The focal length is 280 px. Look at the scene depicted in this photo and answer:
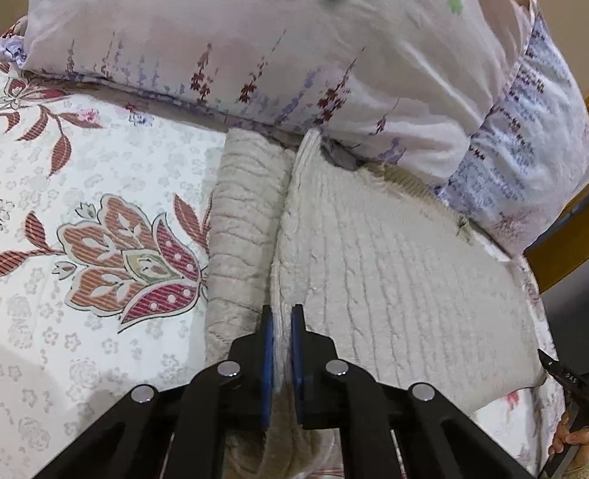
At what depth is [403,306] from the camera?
0.18 m

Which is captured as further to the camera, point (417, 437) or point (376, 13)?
point (376, 13)

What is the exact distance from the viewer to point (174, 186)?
0.544 feet

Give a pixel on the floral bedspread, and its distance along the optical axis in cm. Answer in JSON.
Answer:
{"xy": [56, 244], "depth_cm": 10.4}

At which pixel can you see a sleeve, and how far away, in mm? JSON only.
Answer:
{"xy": [243, 231], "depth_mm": 149}

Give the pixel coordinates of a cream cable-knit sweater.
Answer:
(397,276)

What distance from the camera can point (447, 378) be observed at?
163 mm

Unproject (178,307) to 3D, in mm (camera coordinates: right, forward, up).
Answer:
(-56, 125, -33)

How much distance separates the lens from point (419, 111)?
23.5 cm

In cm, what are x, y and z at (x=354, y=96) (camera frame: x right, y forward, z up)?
(5.0, 20.7, 11.8)

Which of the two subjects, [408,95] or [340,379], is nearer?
[340,379]

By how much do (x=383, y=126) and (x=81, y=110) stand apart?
0.26 metres

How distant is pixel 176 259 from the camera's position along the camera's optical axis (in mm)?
140

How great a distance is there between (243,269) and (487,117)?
1.365 ft

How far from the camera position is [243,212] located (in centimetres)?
15.6

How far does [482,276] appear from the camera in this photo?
1.015 feet

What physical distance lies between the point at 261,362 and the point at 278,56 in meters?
0.19

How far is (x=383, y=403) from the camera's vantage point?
2.40 inches

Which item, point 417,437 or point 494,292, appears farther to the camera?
point 494,292

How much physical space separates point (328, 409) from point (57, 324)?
0.12 metres
